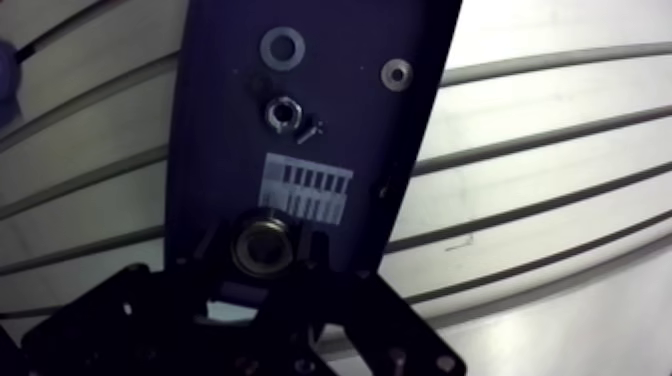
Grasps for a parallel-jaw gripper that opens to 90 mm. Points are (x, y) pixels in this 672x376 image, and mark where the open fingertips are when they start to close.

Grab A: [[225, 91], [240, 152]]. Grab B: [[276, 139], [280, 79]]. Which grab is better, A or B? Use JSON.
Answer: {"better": "B", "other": "misses"}

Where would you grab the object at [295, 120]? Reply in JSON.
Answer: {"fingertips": [[251, 93], [319, 128]]}

